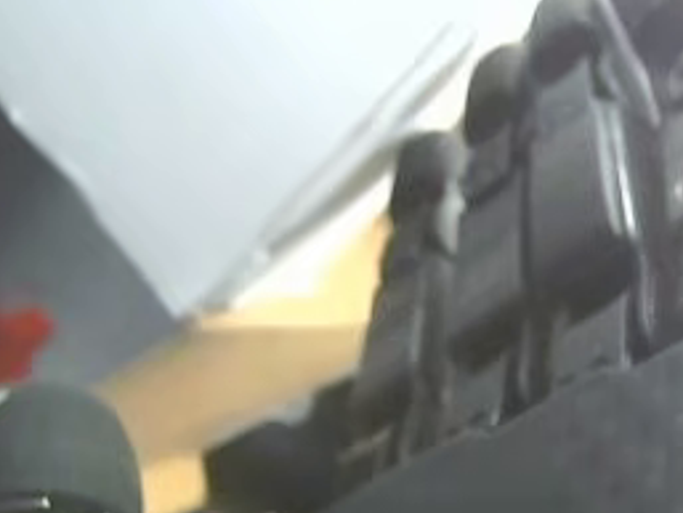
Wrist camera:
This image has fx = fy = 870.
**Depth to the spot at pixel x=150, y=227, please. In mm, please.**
Approximately 187 mm.

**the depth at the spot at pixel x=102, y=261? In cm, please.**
Close to 48.6 cm.

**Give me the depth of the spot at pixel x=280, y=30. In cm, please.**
That's 17.5 cm.

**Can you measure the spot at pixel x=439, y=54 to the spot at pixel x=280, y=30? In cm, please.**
Straight line: 3.4 cm.

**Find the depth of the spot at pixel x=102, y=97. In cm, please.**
The camera is 19.4 cm from the spot at pixel x=102, y=97.

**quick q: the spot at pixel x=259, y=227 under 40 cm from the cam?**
yes

